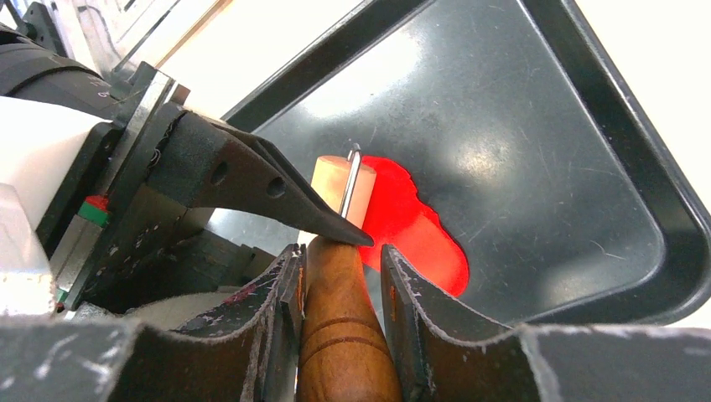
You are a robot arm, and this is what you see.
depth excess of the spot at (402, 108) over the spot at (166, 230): 11.8 centimeters
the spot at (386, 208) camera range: 25.0 centimeters
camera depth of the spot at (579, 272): 20.8 centimeters
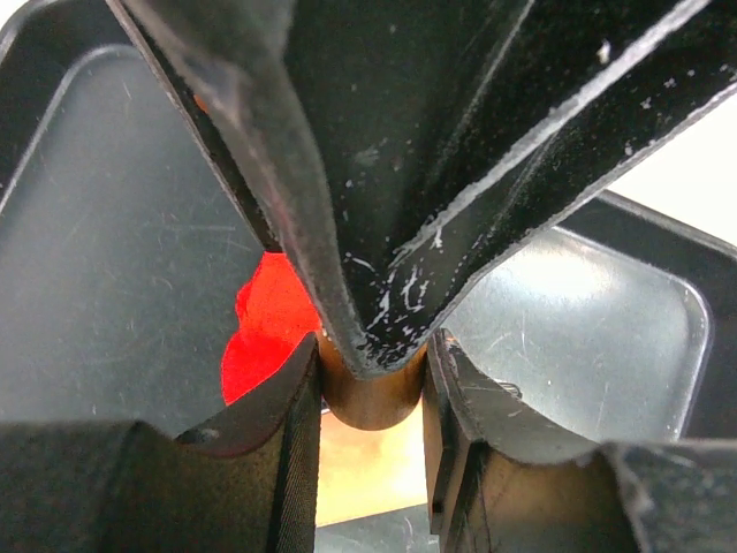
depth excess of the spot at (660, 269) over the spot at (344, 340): 14.8 centimeters
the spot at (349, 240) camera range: 6.0 centimeters
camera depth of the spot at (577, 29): 4.9 centimeters
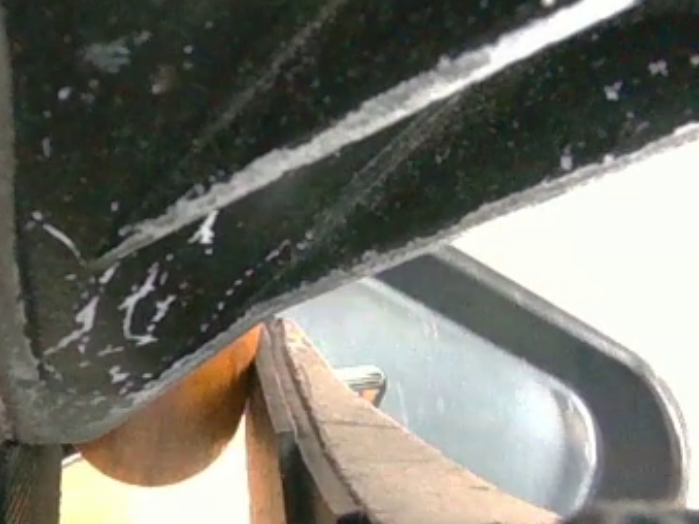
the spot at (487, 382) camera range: 29.4 centimeters
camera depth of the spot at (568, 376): 29.8 centimeters
